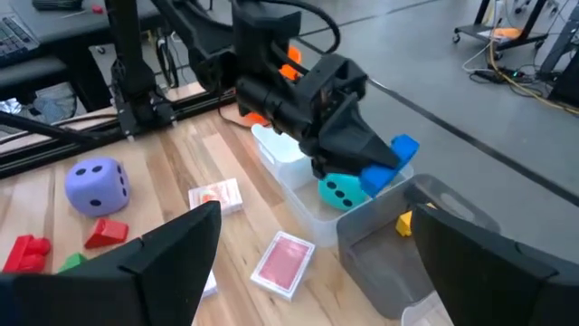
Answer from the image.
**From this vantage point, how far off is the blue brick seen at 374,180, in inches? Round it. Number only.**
12

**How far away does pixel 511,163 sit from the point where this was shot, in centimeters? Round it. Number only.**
178

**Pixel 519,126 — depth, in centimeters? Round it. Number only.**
205

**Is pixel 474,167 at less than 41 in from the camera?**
nope

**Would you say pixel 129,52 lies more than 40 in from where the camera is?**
nope

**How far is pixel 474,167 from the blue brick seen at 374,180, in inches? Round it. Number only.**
71

